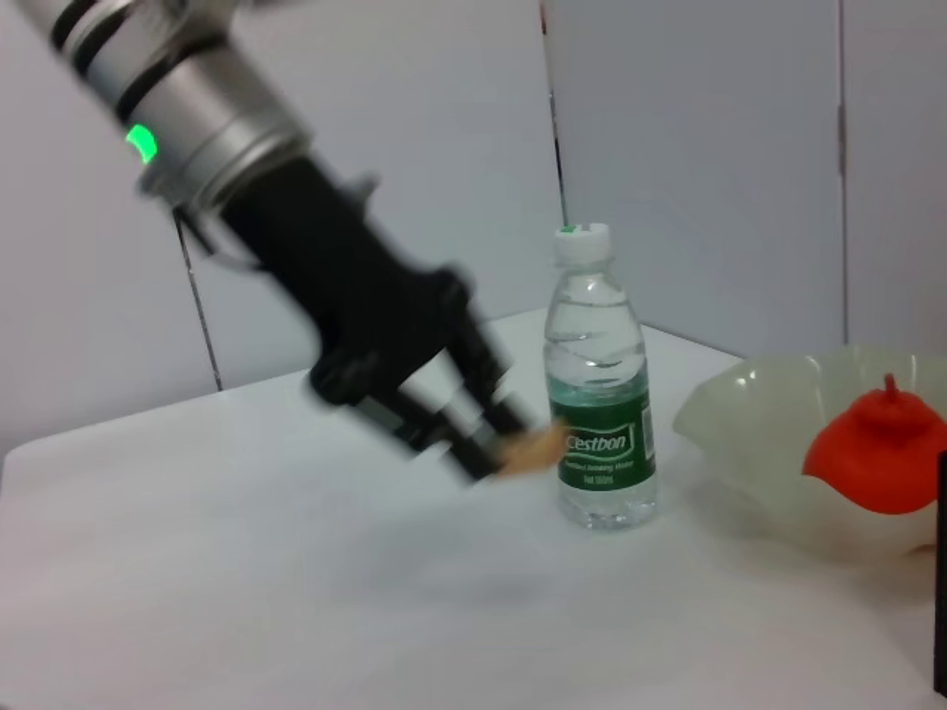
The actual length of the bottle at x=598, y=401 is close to 0.18 meters.
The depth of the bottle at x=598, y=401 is 0.51 meters.
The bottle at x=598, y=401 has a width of 0.06 meters.
